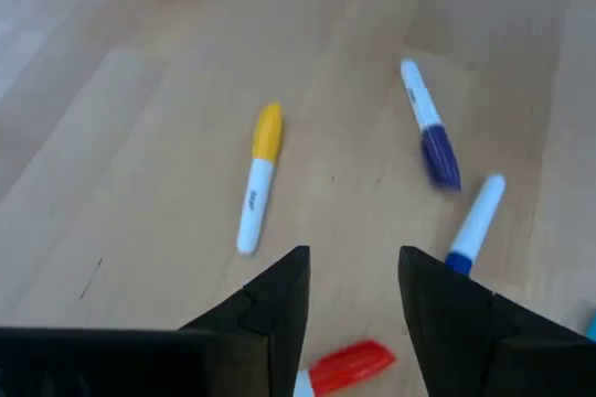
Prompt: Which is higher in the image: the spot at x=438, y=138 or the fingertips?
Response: the spot at x=438, y=138

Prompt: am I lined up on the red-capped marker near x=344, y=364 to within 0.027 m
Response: no

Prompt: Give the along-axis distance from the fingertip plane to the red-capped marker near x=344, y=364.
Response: 2.5 cm

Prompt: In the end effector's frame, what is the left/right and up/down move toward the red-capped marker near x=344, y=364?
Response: right 0.3 cm / down 6.4 cm

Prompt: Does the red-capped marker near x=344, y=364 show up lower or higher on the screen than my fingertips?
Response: lower

